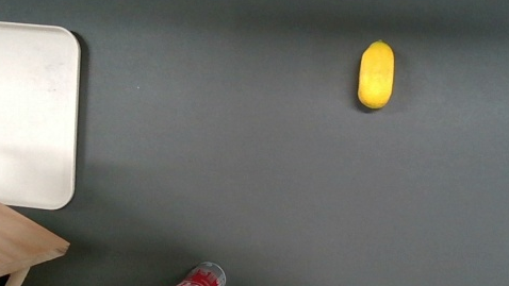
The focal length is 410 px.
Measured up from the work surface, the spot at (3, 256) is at 247 mm.
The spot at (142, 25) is 0 mm above the work surface.
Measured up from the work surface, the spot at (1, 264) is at 259 mm.
